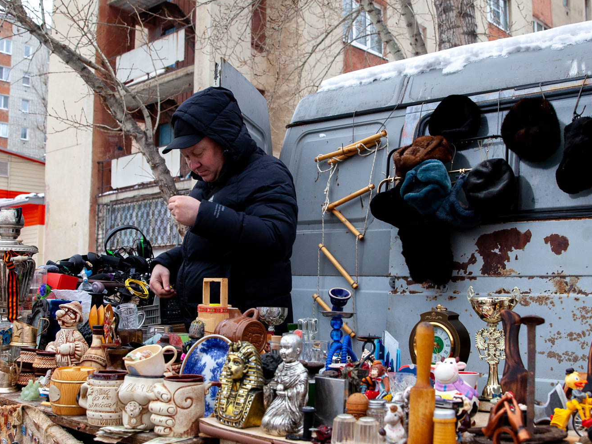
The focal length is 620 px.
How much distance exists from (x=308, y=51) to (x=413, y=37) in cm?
449

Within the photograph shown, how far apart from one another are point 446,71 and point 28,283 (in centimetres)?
271

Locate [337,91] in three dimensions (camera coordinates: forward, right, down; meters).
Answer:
(4.21, 0.28, -0.88)

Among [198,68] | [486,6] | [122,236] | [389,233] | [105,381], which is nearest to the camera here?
[105,381]

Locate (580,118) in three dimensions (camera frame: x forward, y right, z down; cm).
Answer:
(283, 131, -48)

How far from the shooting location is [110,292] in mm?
3652

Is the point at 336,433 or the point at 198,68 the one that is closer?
the point at 336,433

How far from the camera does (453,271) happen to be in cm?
315

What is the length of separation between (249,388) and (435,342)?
0.76 metres

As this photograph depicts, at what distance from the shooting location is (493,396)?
6.79ft

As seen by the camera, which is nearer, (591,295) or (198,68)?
(591,295)

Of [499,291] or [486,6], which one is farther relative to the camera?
[486,6]

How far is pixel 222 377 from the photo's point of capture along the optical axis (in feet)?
6.00

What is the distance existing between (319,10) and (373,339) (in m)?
11.1

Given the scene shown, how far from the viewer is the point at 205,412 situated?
6.35 ft

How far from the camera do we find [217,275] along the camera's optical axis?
278 cm

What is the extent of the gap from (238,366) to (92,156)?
44.3ft

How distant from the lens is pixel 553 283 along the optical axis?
9.32 ft

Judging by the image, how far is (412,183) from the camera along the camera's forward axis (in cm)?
318

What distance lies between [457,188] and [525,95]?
0.60m

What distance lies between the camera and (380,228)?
369 centimetres

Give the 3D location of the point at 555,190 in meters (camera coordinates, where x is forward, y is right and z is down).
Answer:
(2.91, 1.23, -0.15)

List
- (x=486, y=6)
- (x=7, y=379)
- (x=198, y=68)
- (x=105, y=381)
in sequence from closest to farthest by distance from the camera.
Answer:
1. (x=105, y=381)
2. (x=7, y=379)
3. (x=486, y=6)
4. (x=198, y=68)
